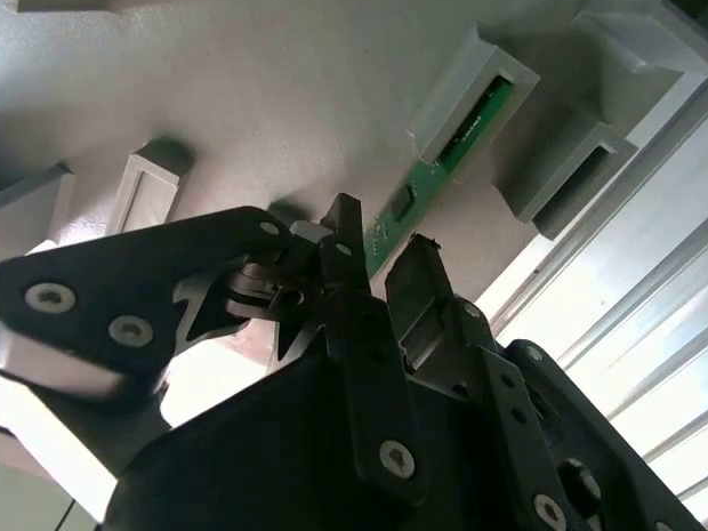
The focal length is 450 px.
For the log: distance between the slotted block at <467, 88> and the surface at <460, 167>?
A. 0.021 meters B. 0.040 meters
A.
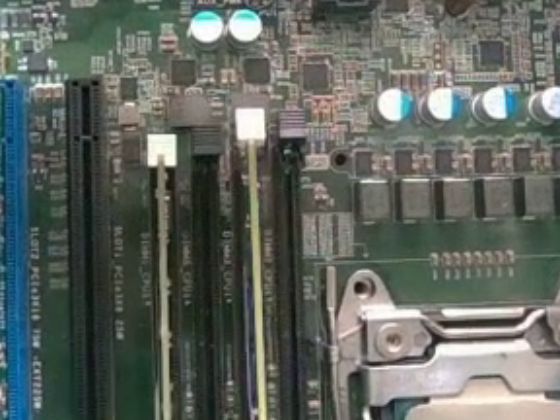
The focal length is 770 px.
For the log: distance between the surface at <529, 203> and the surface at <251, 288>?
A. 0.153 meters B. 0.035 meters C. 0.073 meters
C.
